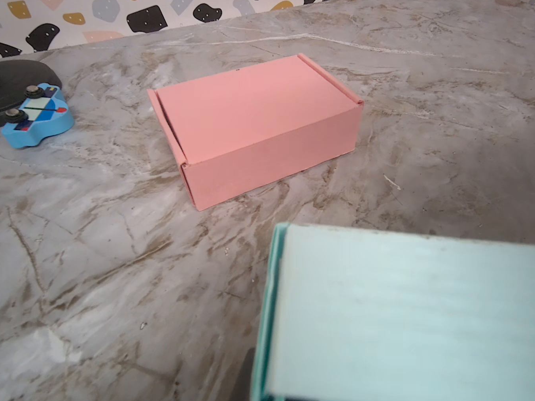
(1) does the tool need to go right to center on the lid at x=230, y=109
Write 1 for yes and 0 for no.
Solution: 0
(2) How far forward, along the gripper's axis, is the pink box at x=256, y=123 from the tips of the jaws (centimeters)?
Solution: About 14.8 cm, forward only.
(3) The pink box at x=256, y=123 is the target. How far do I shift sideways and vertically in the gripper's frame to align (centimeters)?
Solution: It's 0.9 cm to the left and 5.4 cm up.
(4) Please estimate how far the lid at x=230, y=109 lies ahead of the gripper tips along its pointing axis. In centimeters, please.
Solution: 16.3 cm more.
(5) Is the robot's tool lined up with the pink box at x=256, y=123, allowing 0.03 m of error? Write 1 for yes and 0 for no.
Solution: 0
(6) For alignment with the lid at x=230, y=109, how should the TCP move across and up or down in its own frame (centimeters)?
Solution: The sideways and vertical offset from the gripper's axis to the lid at x=230, y=109 is 3.0 cm to the left and 6.1 cm up.
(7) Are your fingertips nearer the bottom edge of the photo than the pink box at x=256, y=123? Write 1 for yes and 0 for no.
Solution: 1.
